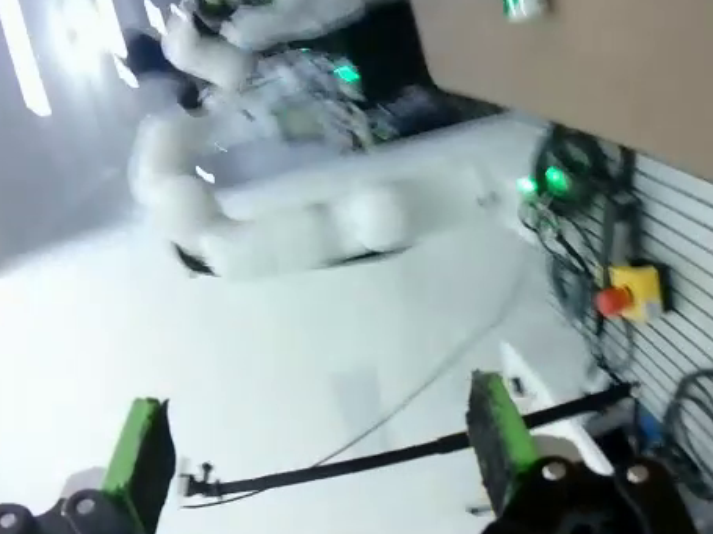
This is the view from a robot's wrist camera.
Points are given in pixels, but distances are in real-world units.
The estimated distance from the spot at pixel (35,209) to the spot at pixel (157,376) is 107.7 centimeters.
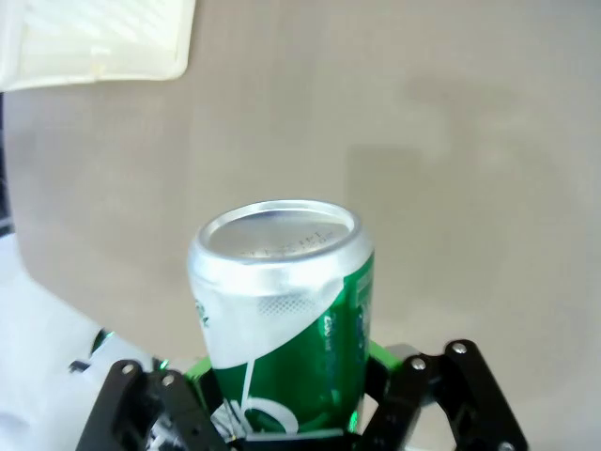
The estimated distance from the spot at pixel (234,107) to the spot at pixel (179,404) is 22.1 centimeters.
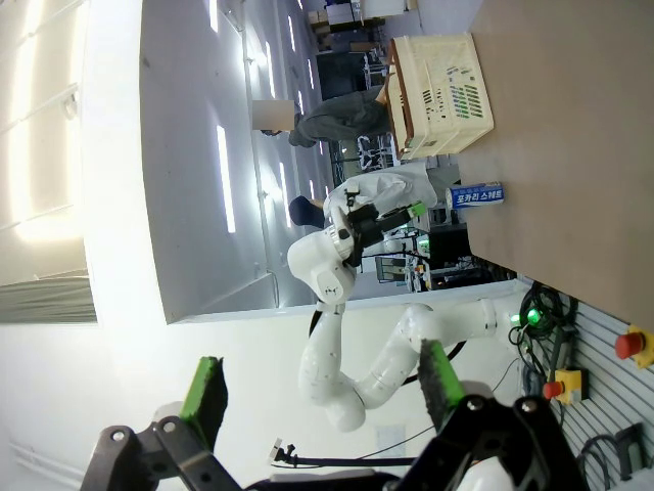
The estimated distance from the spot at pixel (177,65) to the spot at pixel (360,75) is 447.9 centimeters.
